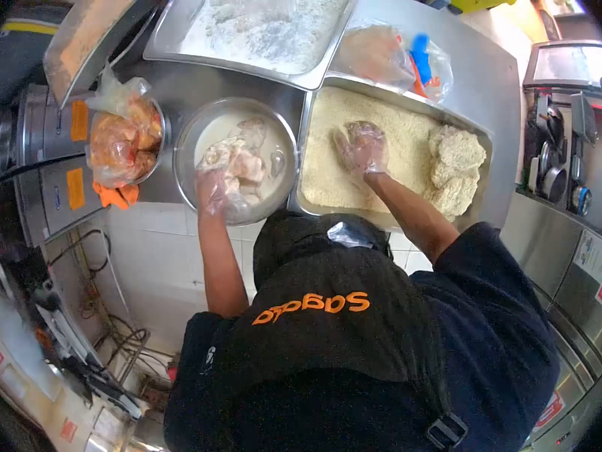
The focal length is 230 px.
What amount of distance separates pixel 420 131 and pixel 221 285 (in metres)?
0.596

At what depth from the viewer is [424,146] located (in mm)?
525

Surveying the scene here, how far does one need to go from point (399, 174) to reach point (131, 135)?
0.673 meters

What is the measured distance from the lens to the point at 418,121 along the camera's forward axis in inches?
19.89

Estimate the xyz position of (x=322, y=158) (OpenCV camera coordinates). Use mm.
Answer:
(51, -156, 521)

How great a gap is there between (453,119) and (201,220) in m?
0.659

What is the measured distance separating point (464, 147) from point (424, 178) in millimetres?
150

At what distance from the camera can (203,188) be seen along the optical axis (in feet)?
1.236

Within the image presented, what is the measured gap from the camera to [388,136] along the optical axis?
1.729 ft

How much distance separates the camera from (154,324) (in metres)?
1.794

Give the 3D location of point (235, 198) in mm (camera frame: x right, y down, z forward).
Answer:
(-119, -50, 407)

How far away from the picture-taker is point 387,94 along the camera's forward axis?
1.541 ft

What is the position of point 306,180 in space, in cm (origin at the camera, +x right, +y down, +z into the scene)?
(1.4, -10.5, 53.2)

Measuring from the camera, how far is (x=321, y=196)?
0.551 m

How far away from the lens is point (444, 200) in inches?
19.38

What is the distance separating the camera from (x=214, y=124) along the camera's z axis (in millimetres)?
485
